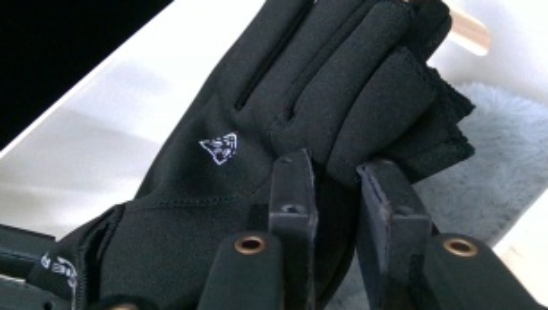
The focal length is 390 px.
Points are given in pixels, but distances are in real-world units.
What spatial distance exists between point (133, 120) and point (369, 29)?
7.97 inches

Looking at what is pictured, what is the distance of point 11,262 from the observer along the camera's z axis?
0.150 meters

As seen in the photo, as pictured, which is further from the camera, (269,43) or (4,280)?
(4,280)

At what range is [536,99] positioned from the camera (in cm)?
16.7

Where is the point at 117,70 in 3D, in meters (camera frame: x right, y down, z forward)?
(-0.093, -0.050, 0.236)

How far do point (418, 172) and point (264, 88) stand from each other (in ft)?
0.161

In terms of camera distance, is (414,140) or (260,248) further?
(414,140)

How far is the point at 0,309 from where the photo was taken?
0.457 feet

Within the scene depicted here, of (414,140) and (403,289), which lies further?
(414,140)

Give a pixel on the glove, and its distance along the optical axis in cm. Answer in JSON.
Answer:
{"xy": [380, 108], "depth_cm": 9.1}

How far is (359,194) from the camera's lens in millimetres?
94

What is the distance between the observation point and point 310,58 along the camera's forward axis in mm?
105

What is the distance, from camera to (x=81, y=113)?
0.239 m

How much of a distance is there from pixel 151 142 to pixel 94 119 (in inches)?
1.66

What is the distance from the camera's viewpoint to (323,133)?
9.7 cm

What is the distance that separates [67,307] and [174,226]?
0.239 feet

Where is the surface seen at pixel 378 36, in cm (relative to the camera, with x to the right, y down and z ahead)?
(2.5, -2.9, 9.3)

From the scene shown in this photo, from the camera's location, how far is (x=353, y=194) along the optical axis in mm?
96
